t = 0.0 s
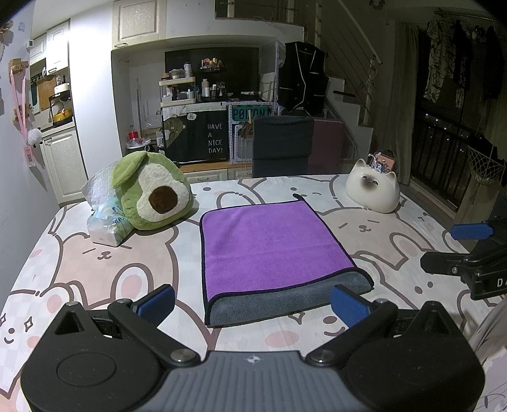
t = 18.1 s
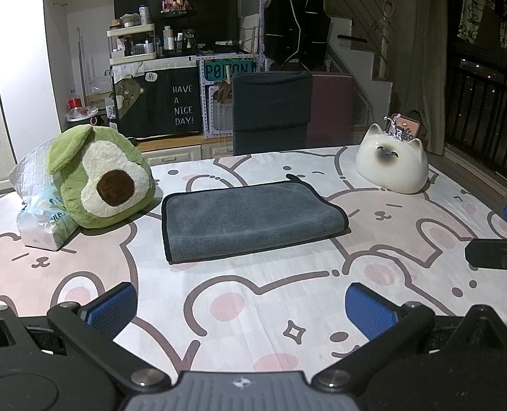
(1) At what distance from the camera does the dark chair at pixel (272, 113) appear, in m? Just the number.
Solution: 1.400
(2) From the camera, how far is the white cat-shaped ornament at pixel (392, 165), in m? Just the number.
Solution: 0.633
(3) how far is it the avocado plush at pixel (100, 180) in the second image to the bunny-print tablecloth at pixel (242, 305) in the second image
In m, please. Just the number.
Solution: 0.319
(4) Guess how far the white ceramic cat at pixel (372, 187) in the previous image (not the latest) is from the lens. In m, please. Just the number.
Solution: 0.601
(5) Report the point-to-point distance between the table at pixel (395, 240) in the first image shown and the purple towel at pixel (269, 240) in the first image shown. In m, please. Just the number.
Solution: 0.324
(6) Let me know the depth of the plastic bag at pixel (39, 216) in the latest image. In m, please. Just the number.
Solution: 0.439
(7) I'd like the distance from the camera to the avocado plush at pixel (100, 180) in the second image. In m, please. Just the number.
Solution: 0.498
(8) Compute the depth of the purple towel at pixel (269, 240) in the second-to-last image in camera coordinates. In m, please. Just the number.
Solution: 0.506
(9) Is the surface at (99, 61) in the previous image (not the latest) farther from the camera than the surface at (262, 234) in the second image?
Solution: Yes
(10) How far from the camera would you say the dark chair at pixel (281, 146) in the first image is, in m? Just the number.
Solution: 1.349
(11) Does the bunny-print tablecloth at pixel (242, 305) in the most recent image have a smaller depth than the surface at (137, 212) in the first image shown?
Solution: Yes
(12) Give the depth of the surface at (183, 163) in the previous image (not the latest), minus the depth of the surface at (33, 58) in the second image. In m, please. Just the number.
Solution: 0.653
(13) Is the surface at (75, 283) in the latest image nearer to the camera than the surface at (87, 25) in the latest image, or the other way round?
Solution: surface at (75, 283) in the latest image
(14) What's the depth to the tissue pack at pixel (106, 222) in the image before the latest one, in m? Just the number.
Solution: 0.450
